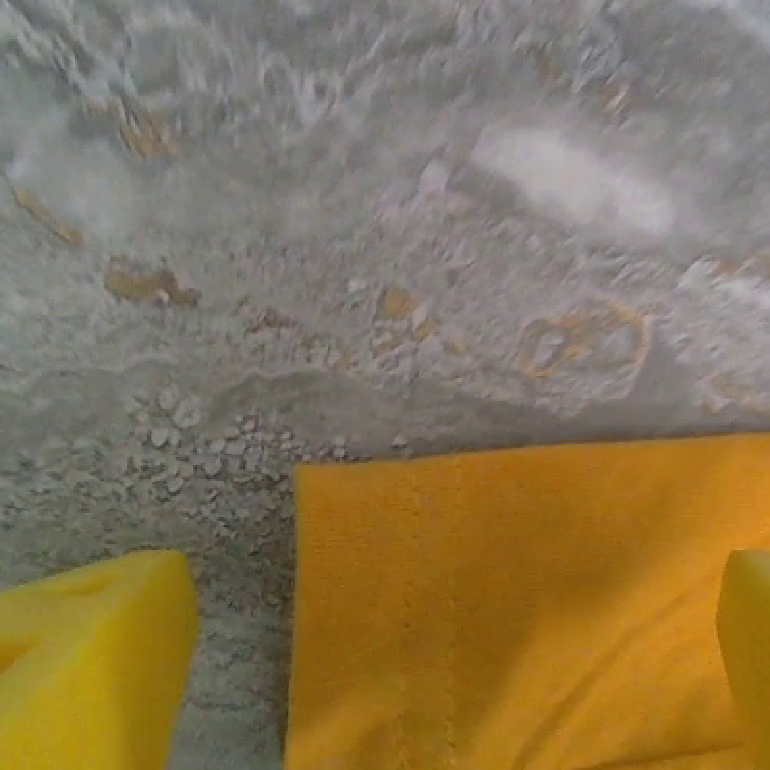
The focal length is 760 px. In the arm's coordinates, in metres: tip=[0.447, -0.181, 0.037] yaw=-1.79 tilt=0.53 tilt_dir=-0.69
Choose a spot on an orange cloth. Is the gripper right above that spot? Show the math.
Orange cloth: at (506, 606)
Where the gripper would land: (430, 560)
Error right in the image ≈ 0.011 m
Error up in the image ≈ -0.007 m
Image right, in the arm's axes = (cos(yaw), sin(yaw)) = (cos(-1.79), sin(-1.79)) = (-0.217, -0.976)
Image up, in the arm's axes = (-sin(yaw), cos(yaw)) = (0.976, -0.217)
Move = error right · image right + error up · image up = 0.011 · (-0.217, -0.976) + (-0.007) · (0.976, -0.217) = (-0.009, -0.009) m
New position = tip + move = (0.447, -0.181) + (-0.009, -0.009) = (0.438, -0.190) m
Distance to move = √((-0.009)² + (-0.009)²) = 0.013 m
Lined up (within 0.02 m)? 0.013 < 0.02, so yes
